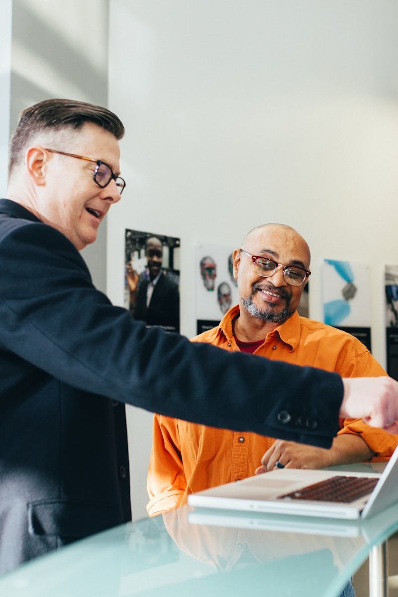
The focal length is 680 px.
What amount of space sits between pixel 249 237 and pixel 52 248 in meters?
1.77

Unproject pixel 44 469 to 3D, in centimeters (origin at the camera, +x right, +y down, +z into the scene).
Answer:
(-30, 34, 134)

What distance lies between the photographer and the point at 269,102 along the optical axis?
5.58m

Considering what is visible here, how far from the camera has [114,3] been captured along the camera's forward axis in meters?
4.55

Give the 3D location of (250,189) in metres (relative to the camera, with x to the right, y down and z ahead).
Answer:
(0.40, -0.84, 5.31)

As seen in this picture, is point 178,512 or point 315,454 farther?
point 315,454

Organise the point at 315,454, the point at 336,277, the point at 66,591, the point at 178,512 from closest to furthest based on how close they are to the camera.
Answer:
the point at 66,591, the point at 178,512, the point at 315,454, the point at 336,277

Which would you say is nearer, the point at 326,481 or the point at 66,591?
the point at 66,591

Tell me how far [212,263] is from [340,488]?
354 cm

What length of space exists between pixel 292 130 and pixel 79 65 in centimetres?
219

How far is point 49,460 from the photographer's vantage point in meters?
1.35

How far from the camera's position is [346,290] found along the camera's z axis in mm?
6066

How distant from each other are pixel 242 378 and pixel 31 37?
10.5 ft

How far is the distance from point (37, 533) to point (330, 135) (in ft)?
17.6

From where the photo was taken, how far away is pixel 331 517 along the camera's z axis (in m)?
1.25

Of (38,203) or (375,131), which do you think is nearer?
(38,203)

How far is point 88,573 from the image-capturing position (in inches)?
37.3

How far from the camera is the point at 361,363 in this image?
2.65m

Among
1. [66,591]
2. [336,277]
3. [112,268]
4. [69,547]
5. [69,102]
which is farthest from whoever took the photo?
[336,277]

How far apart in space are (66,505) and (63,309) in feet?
1.32

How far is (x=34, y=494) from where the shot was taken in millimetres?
1337

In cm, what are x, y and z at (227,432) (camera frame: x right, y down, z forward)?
(11, 50, 255)

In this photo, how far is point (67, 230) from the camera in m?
1.62
